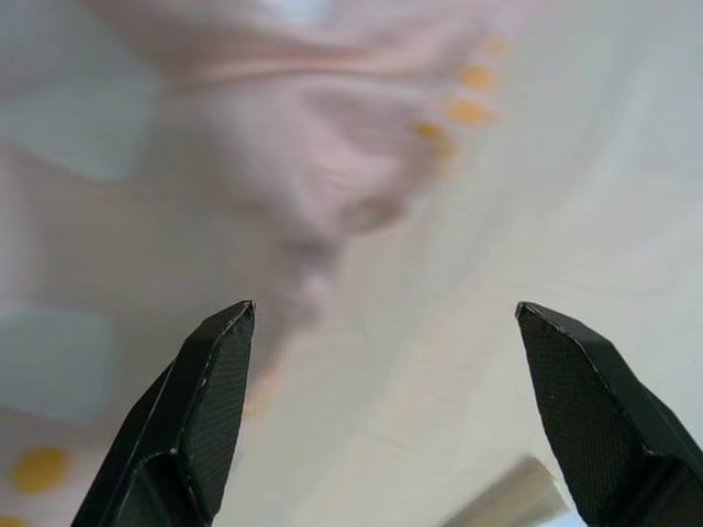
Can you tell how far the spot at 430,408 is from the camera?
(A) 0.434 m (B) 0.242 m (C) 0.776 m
(B) 0.242 m
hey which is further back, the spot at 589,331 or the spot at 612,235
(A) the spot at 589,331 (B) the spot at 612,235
(B) the spot at 612,235
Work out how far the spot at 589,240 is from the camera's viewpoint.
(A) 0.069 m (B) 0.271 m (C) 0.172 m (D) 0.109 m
(B) 0.271 m
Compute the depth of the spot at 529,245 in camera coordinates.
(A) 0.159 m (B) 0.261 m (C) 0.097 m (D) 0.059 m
(B) 0.261 m
